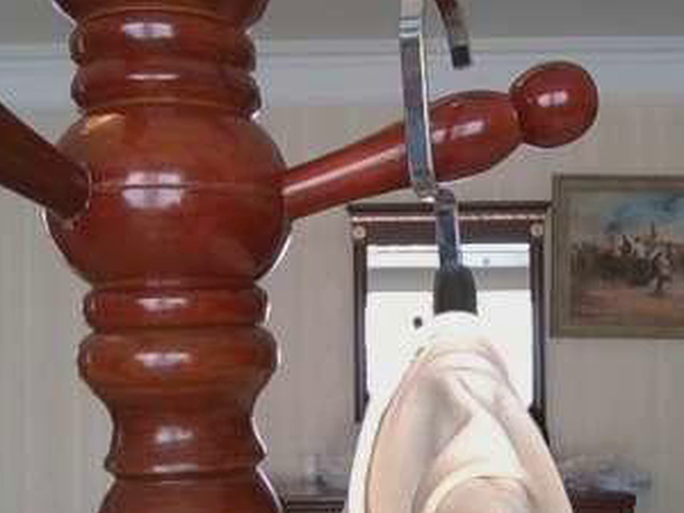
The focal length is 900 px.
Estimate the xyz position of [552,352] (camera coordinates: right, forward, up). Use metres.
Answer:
(0.803, 3.347, -0.363)

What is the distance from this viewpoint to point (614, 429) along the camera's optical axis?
10.781 ft

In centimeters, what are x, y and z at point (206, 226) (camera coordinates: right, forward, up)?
(-4.5, 31.3, 0.9)

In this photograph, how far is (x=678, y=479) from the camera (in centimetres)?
323.8

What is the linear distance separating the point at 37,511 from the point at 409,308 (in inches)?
64.09

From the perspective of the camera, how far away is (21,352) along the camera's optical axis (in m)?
3.54

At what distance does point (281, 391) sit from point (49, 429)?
916 millimetres

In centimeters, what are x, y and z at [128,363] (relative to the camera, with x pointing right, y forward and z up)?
(-7.2, 31.0, -3.7)

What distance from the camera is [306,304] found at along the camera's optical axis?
3442mm

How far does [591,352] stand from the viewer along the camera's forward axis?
3333mm

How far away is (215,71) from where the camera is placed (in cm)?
32.8

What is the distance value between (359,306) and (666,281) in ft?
3.84

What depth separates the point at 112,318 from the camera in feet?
1.04

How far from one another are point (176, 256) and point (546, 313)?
3.15 m

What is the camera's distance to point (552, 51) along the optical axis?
3430 millimetres

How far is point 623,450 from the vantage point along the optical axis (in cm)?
326.6

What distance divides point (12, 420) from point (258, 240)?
3.47 meters

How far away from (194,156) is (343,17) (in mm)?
3074
